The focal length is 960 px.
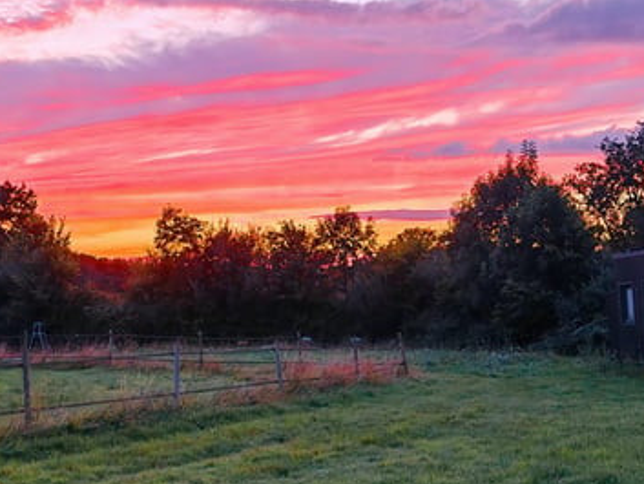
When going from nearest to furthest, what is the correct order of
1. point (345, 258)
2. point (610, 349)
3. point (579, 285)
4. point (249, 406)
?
1. point (249, 406)
2. point (610, 349)
3. point (579, 285)
4. point (345, 258)

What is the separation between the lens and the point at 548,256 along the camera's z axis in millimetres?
33321

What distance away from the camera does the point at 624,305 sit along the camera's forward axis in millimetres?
20881

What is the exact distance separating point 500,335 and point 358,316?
9216 millimetres

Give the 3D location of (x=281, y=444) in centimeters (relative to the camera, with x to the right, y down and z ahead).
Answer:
(-44, 226, 1076)

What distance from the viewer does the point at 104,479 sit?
357 inches

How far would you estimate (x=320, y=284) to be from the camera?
44124 mm

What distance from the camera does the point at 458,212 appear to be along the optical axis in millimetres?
39842

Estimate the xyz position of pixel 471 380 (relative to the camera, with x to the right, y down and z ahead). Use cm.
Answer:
(295, 273, 1871)

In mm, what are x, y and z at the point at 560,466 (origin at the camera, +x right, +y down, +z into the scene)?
(2129, 1999, 8418)

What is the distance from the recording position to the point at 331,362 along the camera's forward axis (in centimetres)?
1943

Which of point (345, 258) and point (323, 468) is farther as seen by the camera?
point (345, 258)

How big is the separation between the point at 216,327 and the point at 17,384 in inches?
932

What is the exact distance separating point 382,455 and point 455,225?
1201 inches

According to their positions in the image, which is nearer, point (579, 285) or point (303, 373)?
point (303, 373)

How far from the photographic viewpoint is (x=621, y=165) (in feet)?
130

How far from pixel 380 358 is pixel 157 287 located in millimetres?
23155

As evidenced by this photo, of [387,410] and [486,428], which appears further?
[387,410]

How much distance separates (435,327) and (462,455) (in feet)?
93.7

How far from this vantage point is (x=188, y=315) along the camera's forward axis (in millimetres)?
43647

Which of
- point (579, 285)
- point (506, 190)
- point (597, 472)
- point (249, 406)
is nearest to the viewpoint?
point (597, 472)

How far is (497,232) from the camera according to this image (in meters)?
36.9

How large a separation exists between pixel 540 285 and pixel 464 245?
5.26 meters
